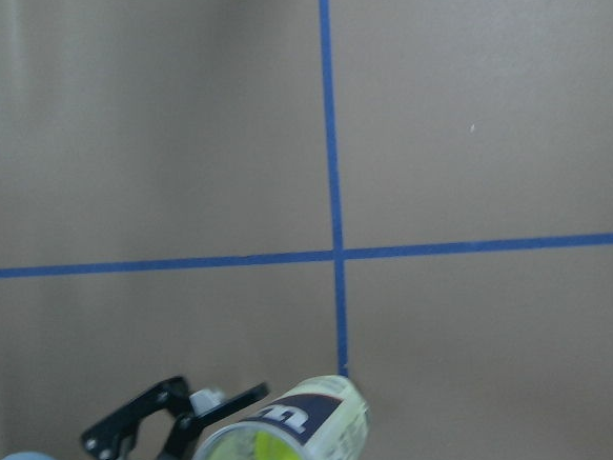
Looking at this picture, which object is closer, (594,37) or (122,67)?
(594,37)

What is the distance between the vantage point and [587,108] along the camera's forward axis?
432 mm

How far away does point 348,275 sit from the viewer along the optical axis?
461 mm

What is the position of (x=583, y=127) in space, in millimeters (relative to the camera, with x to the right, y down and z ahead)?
(249, -92, 432)

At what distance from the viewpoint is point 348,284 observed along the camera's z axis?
0.461 m

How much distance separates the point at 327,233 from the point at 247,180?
3.81 inches

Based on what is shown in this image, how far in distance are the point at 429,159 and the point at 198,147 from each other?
0.760ft

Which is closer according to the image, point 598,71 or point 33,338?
point 598,71

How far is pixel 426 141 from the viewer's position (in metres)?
0.457

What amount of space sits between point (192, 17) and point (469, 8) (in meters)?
0.279

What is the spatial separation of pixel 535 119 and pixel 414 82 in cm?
11.6

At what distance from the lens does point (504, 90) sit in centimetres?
44.7

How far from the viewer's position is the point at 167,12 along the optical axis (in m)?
0.516

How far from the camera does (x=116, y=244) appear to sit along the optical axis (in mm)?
507

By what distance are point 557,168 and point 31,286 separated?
1.774 feet

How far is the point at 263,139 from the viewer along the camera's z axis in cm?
48.6

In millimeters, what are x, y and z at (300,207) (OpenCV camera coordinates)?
(-6, -22, 475)

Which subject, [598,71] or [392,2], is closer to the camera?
[598,71]

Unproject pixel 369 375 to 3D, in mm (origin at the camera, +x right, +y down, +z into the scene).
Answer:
(59, 135, 451)

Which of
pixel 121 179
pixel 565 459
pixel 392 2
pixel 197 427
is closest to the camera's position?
pixel 197 427

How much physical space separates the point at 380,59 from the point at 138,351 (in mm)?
377

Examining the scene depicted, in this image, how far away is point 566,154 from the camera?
43.3cm

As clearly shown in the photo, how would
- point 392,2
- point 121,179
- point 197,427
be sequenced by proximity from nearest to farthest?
point 197,427 → point 392,2 → point 121,179
